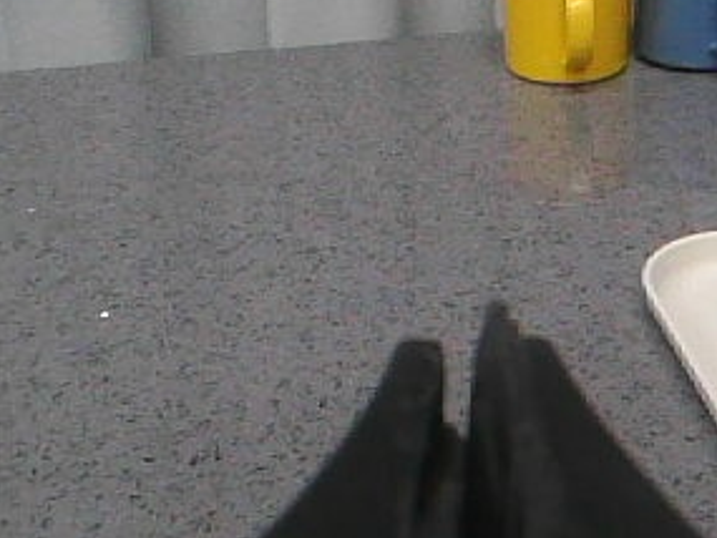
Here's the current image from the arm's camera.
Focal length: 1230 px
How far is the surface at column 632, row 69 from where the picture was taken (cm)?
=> Approximately 65.4 cm.
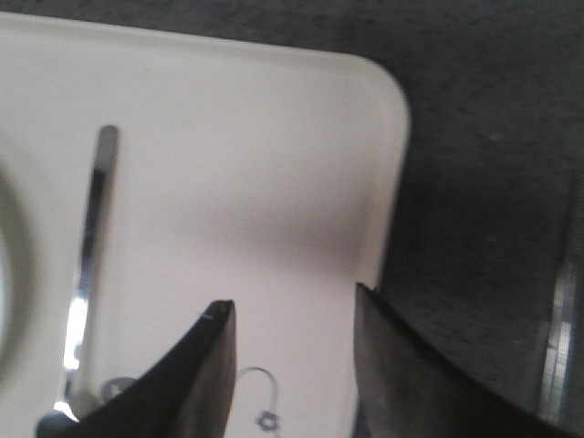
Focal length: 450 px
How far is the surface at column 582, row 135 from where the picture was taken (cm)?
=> Approximately 22.3 cm.
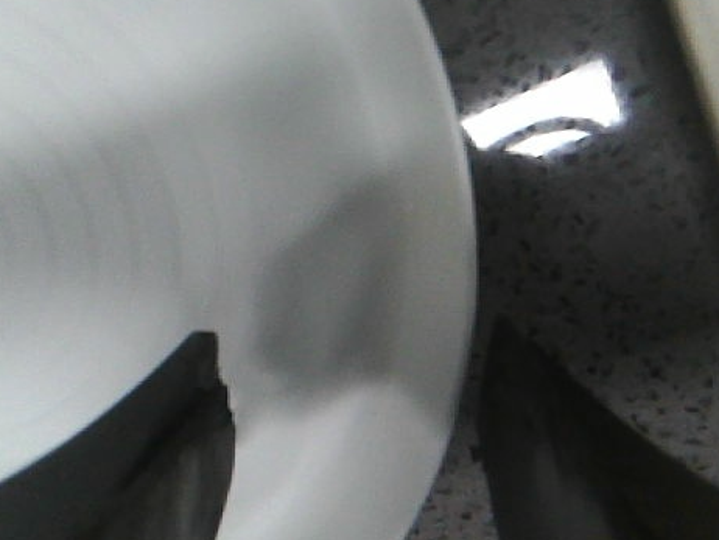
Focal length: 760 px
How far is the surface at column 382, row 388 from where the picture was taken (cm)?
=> Approximately 13.5 cm.
